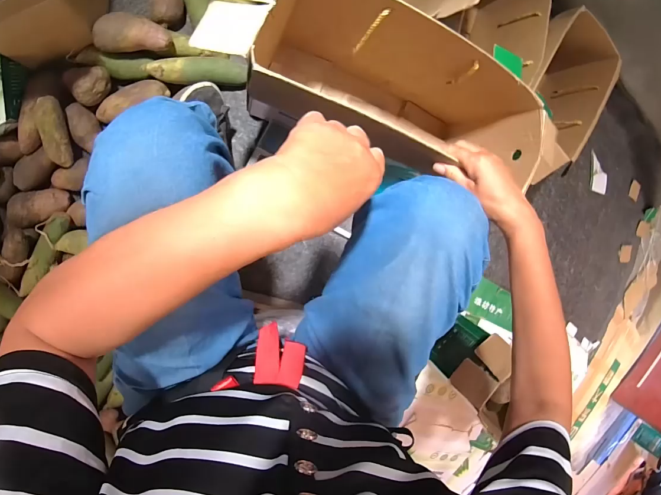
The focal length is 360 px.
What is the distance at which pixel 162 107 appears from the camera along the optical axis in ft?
0.739

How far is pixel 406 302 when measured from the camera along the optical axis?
0.338 meters

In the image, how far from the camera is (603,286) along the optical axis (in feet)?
3.257

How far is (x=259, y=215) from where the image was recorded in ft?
0.669

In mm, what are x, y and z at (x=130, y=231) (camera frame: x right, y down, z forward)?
(-120, -11, 196)

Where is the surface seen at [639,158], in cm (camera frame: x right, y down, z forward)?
(106.1, -32.8, 88.8)

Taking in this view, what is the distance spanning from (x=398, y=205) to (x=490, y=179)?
112 mm

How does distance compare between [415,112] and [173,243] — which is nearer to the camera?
[173,243]

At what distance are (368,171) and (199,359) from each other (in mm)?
247

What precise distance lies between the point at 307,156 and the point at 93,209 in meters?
0.150

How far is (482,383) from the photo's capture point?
619 millimetres

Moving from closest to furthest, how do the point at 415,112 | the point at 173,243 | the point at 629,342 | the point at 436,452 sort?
the point at 173,243 → the point at 415,112 → the point at 436,452 → the point at 629,342

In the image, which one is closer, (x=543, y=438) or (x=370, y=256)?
(x=543, y=438)

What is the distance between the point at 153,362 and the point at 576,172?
43.03 inches

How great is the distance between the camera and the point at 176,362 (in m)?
0.319

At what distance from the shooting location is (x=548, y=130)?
421 mm

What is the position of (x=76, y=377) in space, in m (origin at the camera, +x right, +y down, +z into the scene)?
(-0.173, 0.085, 0.190)

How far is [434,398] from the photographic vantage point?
0.881 metres

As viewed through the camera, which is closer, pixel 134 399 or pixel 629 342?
pixel 134 399

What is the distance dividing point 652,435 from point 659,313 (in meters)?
0.921

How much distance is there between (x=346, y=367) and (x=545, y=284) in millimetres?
238

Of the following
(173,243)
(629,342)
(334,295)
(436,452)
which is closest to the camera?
(173,243)

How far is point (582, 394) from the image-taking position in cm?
106.7
